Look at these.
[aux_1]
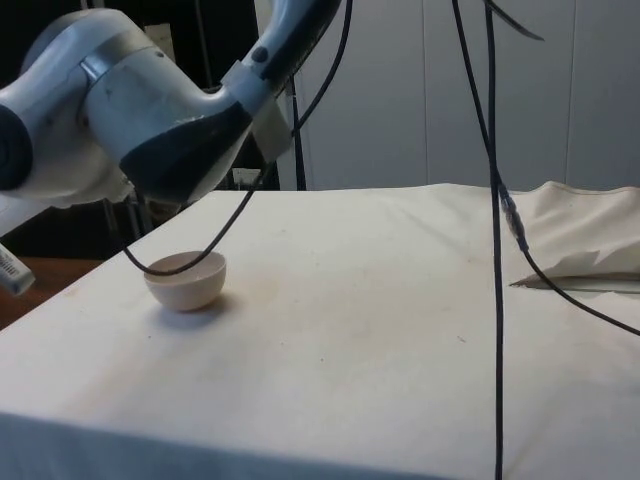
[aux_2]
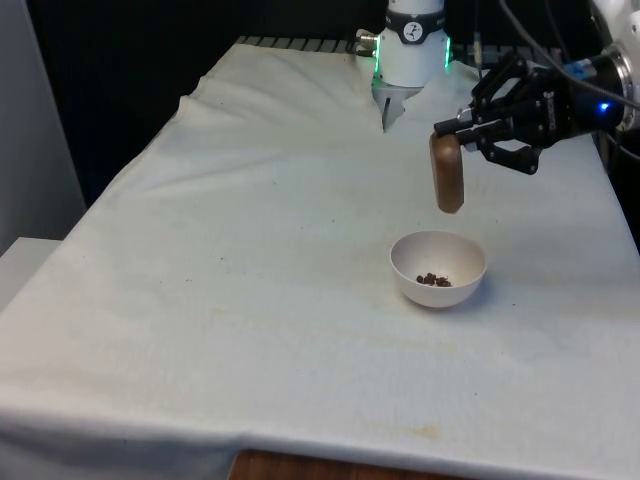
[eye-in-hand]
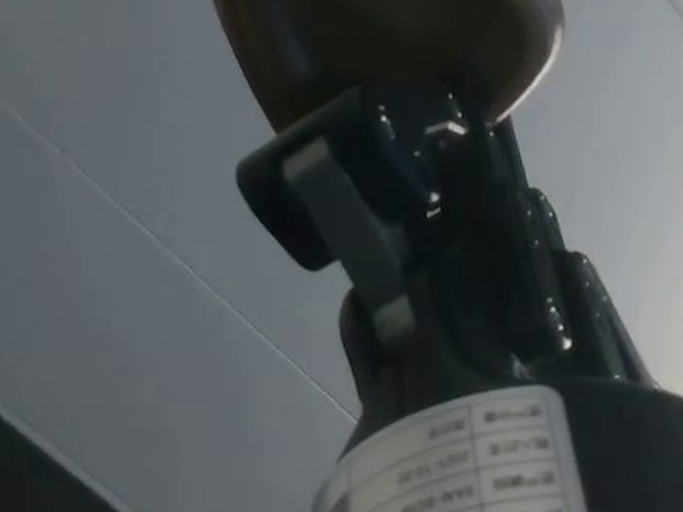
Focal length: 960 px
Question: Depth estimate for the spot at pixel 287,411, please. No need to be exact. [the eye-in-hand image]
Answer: 5 feet

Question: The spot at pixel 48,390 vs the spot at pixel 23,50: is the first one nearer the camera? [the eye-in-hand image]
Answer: no

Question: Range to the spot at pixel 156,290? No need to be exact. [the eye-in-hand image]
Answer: 5 feet

